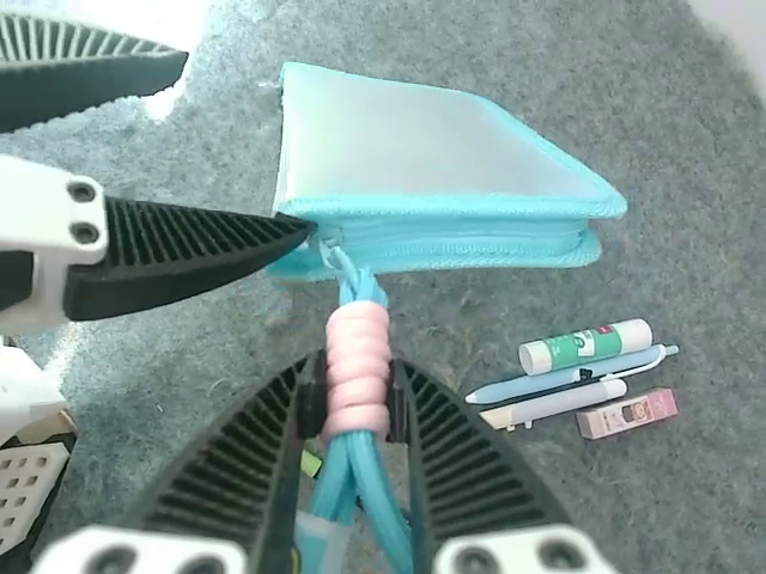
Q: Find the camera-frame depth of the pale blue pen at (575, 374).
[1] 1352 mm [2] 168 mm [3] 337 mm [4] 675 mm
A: [3] 337 mm
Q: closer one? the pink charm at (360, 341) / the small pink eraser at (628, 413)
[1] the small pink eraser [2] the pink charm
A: [2] the pink charm
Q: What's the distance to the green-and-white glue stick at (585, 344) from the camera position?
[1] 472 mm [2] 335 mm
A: [2] 335 mm
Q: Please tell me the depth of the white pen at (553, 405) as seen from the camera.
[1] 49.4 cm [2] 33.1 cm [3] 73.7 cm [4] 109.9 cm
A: [2] 33.1 cm
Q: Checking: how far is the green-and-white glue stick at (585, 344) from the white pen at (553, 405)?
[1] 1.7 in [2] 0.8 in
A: [1] 1.7 in
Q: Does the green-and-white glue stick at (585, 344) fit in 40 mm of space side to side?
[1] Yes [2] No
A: [1] Yes
